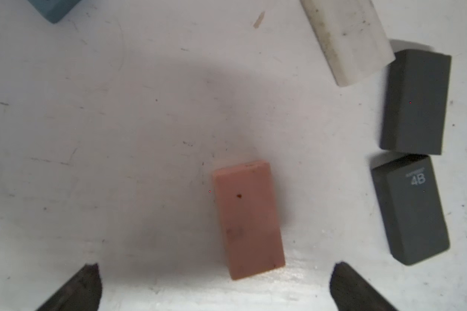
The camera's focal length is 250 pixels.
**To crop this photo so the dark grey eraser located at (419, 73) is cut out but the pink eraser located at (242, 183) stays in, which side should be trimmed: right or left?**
Right

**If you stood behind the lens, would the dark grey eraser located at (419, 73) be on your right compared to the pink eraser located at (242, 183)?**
Yes

